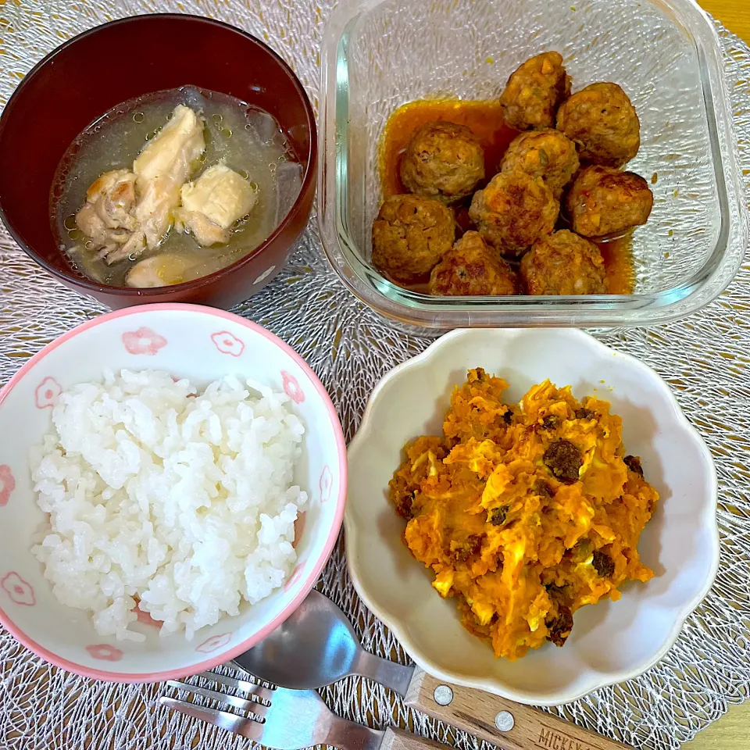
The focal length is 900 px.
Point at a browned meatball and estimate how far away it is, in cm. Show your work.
Location: (514, 212)
Endpoints: (473, 221), (556, 201)
Apparent span = sqrt((556 - 473)^2 + (221 - 201)^2) = 85 px
Physical span ≈ 3.1 cm
Depth = focal length * physical span / apparent span = 900 * 3.1 / 85 = 32.8 cm
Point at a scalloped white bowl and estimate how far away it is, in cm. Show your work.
Location: (594, 626)
Endpoints: (373, 398), (682, 623)
Apparent span = sqrt((682 - 373)^2 + (623 - 398)^2) = 382 px
Physical span ≈ 12.8 cm
Depth = focal length * physical span / apparent span = 900 * 12.8 / 382 = 30.2 cm
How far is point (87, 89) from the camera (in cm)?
32.3
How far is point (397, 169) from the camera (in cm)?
36.1
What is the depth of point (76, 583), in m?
0.272
